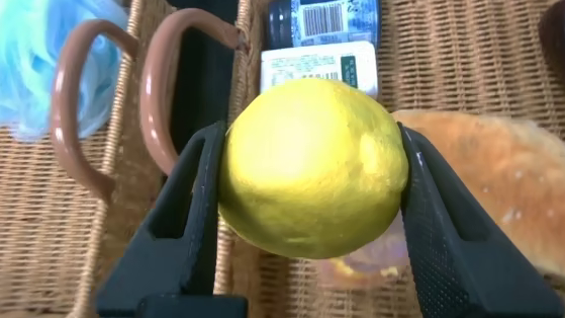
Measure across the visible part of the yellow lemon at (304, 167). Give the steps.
Physical span ≈ 6.3 cm
Edge pixels: (220, 162), (408, 175)
Span in the image = √((408 - 220)² + (175 - 162)²) = 188 px
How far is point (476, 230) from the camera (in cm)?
9.0
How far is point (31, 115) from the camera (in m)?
0.235
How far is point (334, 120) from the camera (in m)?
0.103
